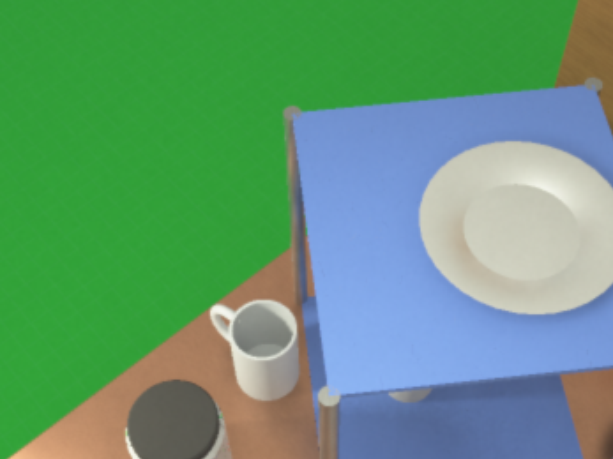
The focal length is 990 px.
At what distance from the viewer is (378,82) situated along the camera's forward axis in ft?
7.768

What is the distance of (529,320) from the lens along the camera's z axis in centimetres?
70.6

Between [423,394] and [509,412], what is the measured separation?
8.9 centimetres

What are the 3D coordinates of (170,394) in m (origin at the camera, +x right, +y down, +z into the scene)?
(-0.121, 0.146, 0.884)

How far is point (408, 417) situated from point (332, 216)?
317 millimetres

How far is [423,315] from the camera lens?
0.710m

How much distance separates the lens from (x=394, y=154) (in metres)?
0.790

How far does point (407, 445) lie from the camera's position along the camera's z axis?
976mm

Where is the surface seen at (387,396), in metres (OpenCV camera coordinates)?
(0.082, 0.168, 1.005)

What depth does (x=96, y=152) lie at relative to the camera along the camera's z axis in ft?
7.431

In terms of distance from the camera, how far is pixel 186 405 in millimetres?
878

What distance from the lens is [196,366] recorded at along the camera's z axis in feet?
3.392

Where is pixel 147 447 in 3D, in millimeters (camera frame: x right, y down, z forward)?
(-137, 187, 857)

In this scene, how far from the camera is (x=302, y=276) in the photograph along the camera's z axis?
102.0 centimetres
